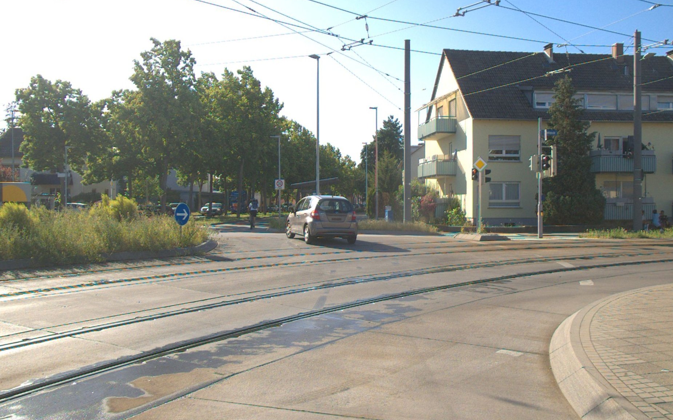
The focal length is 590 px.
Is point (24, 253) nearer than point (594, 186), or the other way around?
point (24, 253)

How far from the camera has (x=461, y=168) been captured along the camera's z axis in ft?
126

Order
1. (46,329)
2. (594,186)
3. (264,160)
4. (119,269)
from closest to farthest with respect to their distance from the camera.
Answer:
1. (46,329)
2. (119,269)
3. (594,186)
4. (264,160)

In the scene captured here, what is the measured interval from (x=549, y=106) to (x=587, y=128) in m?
2.76

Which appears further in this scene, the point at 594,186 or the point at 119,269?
the point at 594,186

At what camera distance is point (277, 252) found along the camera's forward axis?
16156 mm

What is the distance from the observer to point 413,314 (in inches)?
319

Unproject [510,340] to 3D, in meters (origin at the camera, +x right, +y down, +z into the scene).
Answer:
(1.93, 1.38, 6.51)

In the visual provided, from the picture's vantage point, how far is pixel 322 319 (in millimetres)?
7513

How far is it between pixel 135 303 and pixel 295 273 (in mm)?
3989

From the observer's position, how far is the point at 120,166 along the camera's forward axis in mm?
60660

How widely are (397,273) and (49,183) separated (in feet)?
218

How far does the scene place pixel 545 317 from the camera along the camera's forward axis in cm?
790

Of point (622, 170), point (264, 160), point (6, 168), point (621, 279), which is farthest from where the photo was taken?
point (6, 168)

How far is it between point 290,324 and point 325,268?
5420 mm

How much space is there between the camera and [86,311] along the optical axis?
7899mm

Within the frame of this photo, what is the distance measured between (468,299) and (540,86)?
1327 inches

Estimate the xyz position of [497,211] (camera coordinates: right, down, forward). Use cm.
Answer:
(1001, 9, 3659)

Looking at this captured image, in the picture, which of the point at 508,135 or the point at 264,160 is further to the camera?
the point at 264,160

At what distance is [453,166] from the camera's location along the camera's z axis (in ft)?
130

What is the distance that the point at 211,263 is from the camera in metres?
13.7

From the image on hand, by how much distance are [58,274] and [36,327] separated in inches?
189

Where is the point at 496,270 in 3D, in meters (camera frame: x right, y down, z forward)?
(3.45, 1.24, 12.70)
